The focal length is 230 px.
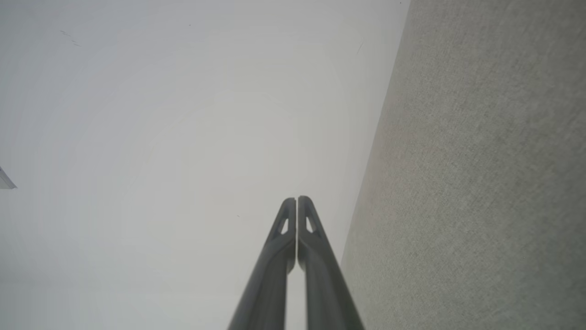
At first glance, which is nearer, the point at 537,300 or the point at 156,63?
the point at 537,300

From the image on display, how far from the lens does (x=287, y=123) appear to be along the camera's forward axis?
0.544 m

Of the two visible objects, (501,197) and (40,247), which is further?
(40,247)

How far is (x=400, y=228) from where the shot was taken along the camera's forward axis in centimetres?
27.2

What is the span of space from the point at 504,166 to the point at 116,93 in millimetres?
627

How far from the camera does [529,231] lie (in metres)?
0.122

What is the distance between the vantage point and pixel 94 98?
1.538ft

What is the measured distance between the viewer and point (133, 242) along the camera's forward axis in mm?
669

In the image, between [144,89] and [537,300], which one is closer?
[537,300]

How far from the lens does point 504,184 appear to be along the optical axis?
13.8 cm

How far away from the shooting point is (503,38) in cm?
14.0

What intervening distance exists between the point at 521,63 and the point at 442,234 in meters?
0.140

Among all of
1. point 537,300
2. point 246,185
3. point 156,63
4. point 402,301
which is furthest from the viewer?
point 246,185

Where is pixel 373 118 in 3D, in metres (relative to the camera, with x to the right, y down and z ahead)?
(0.205, -0.120, 0.570)

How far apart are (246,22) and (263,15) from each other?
3.8 cm

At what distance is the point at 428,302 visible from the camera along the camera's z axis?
0.213 metres

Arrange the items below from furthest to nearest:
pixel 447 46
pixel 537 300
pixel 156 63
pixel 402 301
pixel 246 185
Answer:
pixel 246 185 > pixel 156 63 > pixel 402 301 > pixel 447 46 > pixel 537 300

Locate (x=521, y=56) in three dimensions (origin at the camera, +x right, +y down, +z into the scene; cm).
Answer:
(13.8, -6.6, 12.7)

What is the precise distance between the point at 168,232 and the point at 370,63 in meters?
0.712

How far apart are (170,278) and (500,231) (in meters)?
0.895

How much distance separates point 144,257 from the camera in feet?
2.308

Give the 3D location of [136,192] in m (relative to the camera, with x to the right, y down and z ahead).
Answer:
(-0.419, 0.072, 0.597)

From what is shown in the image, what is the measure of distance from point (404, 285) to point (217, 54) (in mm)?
513
